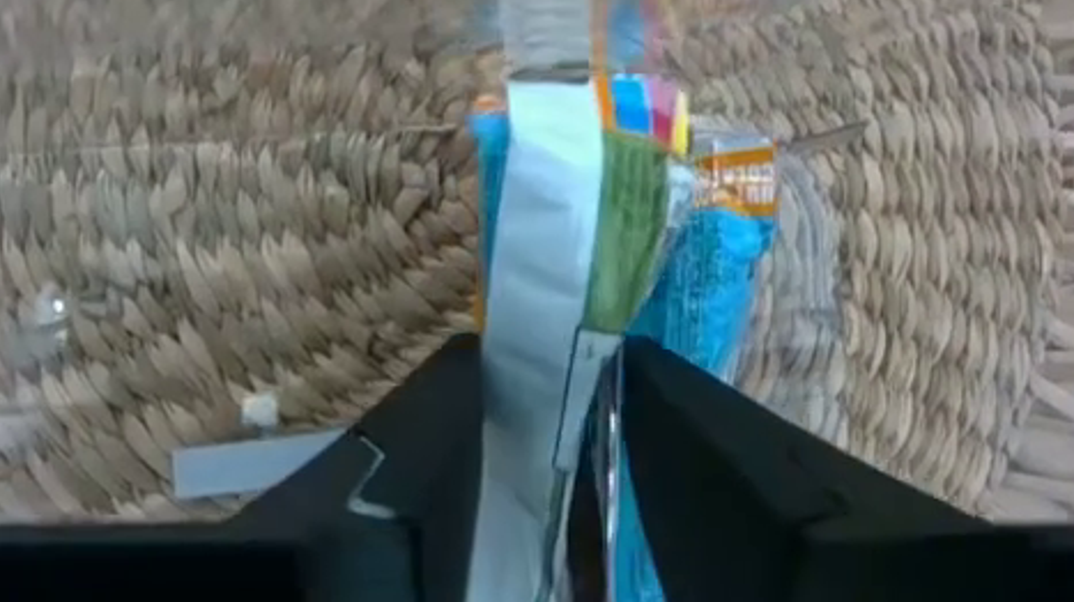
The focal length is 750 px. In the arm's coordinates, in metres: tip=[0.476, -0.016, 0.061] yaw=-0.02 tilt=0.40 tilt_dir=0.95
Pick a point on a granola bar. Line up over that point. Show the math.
Granola bar: pixel (553, 210)
Going straight down, the gripper lands at: (553, 366)
Gap right in the picture ≈ -0.002 m
Gap up in the picture ≈ 0.022 m
Picture right, in the arm's axes = (cos(yaw), sin(yaw)) = (cos(-0.02), sin(-0.02)) = (1.000, -0.020)
Picture up, in the arm's axes = (-sin(yaw), cos(yaw)) = (0.020, 1.000)
Move = gap right × picture right + gap up × picture up = -0.002 × (1.000, -0.020) + 0.022 × (0.020, 1.000) = (-0.002, 0.022) m
New position = tip + move = (0.476, -0.016) + (-0.002, 0.022) = (0.474, 0.006) m
Length of the move = √((-0.002)² + 0.022²) = 0.022 m
Lined up before moving (within 0.02 m)? 0.022 ≥ 0.02, so no
